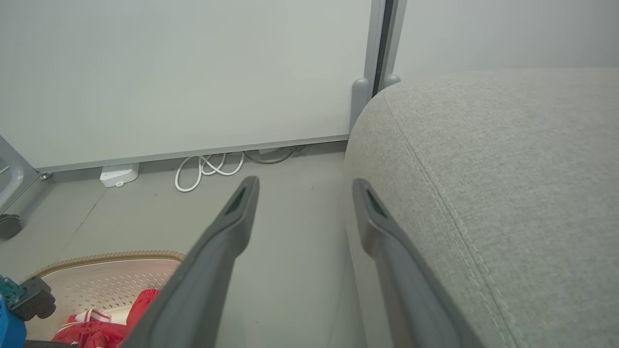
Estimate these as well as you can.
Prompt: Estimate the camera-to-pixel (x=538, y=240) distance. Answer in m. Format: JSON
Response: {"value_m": 0.129}

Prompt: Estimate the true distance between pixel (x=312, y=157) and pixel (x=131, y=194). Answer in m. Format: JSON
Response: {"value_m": 0.524}

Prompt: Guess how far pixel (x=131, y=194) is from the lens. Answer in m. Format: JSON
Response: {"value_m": 0.649}

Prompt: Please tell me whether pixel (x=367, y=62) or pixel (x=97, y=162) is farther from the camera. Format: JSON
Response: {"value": "pixel (x=97, y=162)"}

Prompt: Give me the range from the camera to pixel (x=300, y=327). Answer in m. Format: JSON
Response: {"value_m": 0.405}

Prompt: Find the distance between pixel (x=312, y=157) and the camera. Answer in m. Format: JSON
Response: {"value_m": 0.729}

